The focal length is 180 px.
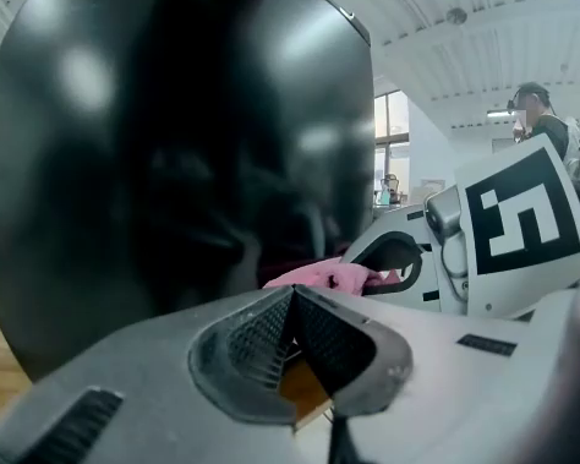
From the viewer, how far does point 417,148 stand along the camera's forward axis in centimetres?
446.4

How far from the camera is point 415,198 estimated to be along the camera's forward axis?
189.94 inches

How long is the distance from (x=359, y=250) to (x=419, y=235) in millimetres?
62

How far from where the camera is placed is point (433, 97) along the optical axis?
2404mm

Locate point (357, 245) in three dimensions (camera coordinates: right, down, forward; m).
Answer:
(0.071, 0.015, 0.191)

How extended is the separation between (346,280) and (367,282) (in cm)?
3.4

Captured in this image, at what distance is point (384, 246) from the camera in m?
0.17

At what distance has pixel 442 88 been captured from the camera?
2114mm

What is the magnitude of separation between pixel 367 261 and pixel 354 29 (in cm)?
33.2

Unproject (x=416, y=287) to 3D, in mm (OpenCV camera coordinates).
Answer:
(99, 47, 131)

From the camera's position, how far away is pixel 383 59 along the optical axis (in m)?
1.62

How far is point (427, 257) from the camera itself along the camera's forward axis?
0.13 metres

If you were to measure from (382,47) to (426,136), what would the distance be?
3833 mm

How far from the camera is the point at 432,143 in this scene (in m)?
4.10

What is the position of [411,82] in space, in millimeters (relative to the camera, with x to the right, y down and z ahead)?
(2016, -2309, 2048)

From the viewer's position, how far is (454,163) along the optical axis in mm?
3781
